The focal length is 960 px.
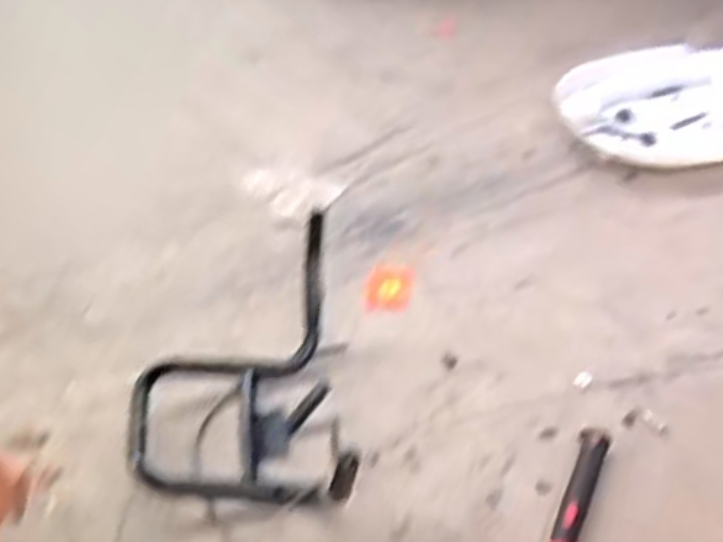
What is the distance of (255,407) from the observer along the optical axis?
0.99m

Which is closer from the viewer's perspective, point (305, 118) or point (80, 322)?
point (80, 322)

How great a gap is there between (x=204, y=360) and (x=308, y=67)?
0.62 meters

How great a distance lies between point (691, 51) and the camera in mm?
1396

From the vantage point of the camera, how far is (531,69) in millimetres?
1466

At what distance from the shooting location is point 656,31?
1.61 m

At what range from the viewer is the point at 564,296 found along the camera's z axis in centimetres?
109.6

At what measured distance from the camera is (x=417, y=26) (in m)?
1.60

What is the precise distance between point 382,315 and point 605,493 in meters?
0.32

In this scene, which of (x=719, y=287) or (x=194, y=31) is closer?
(x=719, y=287)

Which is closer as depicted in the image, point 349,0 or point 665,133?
point 665,133

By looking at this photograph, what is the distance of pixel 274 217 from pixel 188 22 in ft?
2.08

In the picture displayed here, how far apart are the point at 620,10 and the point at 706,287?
2.435 ft

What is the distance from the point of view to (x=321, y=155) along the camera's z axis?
1358mm

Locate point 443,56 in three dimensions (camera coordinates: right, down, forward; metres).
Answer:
(0.130, -0.341, 1.527)

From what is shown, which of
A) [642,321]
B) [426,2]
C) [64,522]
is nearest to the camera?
[64,522]

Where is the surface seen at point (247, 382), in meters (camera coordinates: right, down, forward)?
(-0.118, 0.115, 0.998)

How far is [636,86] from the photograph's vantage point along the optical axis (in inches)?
54.55

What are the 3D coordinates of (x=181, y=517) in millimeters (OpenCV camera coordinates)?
(-166, 228, 891)

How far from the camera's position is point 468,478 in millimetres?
911

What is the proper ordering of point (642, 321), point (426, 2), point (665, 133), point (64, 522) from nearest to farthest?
point (64, 522), point (642, 321), point (665, 133), point (426, 2)

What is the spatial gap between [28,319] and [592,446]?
0.64 m

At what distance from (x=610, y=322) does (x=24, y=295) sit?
0.71m
